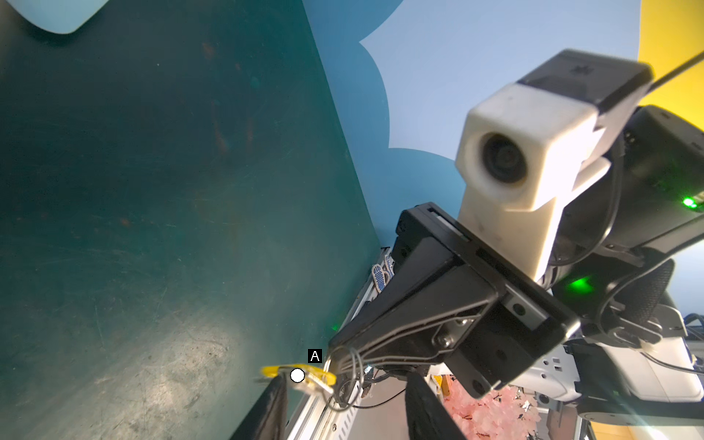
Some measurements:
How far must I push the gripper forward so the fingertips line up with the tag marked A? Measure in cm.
That'd be 1.5cm.
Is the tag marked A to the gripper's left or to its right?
Left, as far as I can tell.
